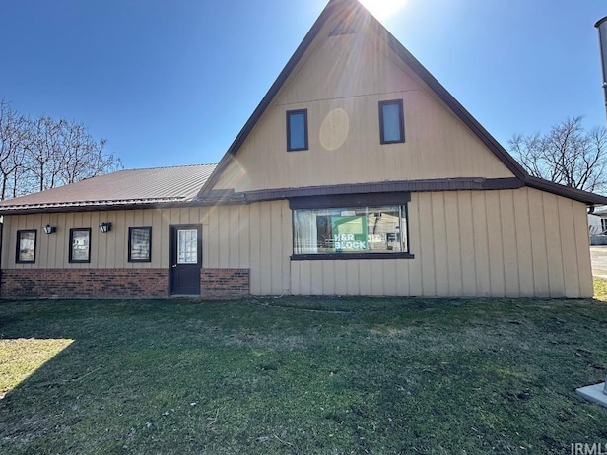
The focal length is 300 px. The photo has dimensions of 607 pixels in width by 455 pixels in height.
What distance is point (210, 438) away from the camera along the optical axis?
2.52 metres

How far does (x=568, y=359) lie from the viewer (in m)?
3.89

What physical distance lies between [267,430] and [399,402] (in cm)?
135

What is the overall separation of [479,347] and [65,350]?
6.49m

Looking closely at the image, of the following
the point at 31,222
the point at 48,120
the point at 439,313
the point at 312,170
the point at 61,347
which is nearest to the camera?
the point at 61,347

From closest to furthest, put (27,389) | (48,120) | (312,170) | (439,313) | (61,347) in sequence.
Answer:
(27,389) < (61,347) < (439,313) < (312,170) < (48,120)

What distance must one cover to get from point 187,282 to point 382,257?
5708 millimetres

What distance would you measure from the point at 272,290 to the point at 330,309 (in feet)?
6.83

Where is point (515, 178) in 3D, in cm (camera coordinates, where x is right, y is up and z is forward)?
(518, 119, 727)

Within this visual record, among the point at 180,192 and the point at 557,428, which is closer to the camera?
the point at 557,428

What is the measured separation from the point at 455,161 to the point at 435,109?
144 centimetres

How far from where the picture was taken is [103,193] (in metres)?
10.2

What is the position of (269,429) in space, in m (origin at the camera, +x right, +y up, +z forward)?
(-0.30, -1.79, 2.63)

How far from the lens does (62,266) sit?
9.33 metres

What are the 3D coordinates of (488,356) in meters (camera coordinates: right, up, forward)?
(2.52, -1.76, 4.09)

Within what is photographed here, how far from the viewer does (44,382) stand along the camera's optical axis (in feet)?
12.2

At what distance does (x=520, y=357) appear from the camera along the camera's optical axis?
3999mm

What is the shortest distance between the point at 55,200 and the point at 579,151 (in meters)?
48.8

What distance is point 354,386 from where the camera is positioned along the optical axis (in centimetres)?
335

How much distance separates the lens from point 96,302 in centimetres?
843

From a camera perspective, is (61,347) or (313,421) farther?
(61,347)

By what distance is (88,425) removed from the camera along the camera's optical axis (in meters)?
2.75

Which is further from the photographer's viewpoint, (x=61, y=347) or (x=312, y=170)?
(x=312, y=170)
